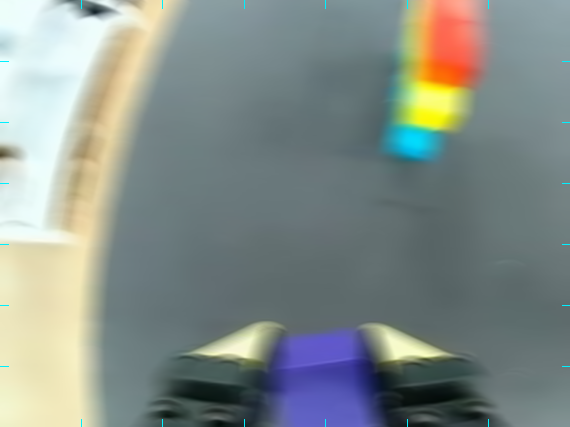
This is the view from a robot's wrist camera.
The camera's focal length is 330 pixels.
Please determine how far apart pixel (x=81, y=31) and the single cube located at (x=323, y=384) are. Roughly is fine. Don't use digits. one hundred sixty-five centimetres
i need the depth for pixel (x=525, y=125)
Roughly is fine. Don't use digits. twenty-three centimetres
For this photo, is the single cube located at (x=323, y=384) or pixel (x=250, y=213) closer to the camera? the single cube located at (x=323, y=384)
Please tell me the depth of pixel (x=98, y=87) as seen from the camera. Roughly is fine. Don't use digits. one hundred forty centimetres
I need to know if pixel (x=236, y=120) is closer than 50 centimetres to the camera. yep
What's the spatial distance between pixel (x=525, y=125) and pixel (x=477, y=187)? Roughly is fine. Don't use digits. eight centimetres
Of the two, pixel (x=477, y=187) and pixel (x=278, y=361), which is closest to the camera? pixel (x=278, y=361)
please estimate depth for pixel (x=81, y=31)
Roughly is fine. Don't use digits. one hundred ten centimetres
